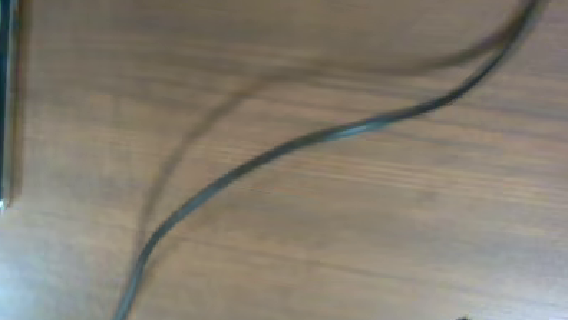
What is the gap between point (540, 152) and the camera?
0.763 ft

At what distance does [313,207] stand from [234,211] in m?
0.041

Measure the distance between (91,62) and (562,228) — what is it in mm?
252

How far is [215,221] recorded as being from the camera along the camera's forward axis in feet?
0.795

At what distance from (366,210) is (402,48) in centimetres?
8.2

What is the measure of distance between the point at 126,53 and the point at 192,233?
105 mm

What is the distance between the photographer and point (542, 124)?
0.764 ft

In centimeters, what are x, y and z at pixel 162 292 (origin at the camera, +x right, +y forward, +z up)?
(-6.6, 24.3, -7.1)

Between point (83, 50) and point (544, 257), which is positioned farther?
point (83, 50)

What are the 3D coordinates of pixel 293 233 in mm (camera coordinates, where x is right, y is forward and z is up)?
(4, 240, -37)

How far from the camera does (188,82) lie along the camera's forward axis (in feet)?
0.808

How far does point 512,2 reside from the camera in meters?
0.237

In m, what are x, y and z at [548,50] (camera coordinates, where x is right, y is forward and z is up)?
(0.122, 0.234, 0.051)

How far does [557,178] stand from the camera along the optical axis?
0.760 ft

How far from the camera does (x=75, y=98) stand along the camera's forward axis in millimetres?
251

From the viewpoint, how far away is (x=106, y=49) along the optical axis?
0.822 ft

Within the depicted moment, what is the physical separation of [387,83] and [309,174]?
0.059m

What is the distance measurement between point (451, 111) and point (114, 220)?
0.598 ft

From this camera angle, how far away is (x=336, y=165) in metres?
0.239
